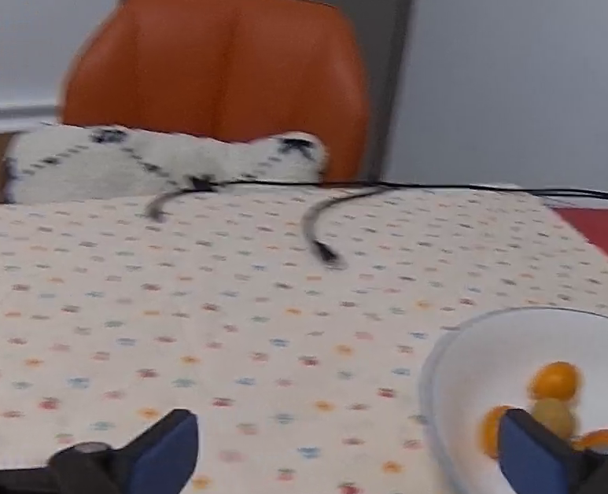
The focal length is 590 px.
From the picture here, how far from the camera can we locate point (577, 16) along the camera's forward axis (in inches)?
42.41

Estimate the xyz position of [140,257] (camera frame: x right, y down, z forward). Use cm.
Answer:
(-11.6, 0.7, 40.3)

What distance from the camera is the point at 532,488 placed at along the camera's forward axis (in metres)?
0.116

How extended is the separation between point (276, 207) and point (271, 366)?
0.708ft

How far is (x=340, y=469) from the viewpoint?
25.1 cm

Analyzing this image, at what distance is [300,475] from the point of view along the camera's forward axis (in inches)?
9.68

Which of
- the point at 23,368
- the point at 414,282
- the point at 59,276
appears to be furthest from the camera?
the point at 414,282

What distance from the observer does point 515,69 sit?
4.235ft

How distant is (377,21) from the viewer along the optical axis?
170.7cm

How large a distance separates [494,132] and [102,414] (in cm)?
131.0

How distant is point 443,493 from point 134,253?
0.269 m

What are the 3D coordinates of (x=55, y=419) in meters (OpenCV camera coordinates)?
(-0.121, 0.081, 0.257)

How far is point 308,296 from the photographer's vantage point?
381 millimetres

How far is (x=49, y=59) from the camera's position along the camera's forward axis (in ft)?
4.806

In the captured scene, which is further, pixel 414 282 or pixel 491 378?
pixel 414 282

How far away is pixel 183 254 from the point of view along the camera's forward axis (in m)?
0.413

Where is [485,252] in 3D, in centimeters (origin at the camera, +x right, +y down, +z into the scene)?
(15.1, 0.3, 47.3)

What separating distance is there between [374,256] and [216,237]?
12.1cm

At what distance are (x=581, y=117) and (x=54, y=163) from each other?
39.00 inches

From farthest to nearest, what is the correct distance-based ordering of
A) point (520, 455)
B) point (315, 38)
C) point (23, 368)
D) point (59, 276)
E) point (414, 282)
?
point (315, 38) → point (414, 282) → point (59, 276) → point (23, 368) → point (520, 455)

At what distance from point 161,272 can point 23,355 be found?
120 mm

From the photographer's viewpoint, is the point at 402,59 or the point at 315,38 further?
the point at 402,59
